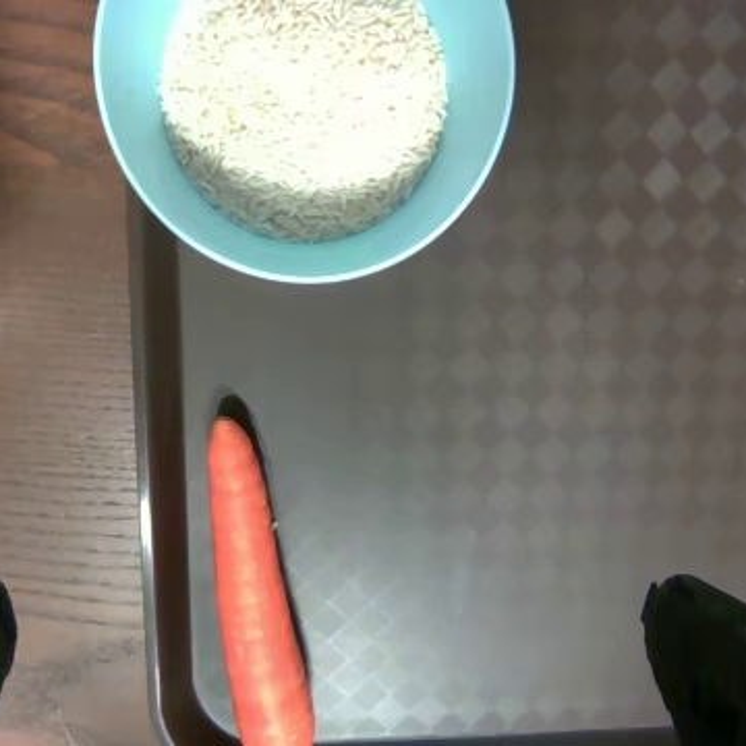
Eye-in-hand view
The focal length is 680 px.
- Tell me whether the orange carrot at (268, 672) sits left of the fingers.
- Yes
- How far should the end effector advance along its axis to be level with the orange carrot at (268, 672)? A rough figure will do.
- Around 0.10m to go.
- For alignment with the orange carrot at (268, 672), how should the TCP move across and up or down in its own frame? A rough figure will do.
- Go 0.02m left and 0.14m down.
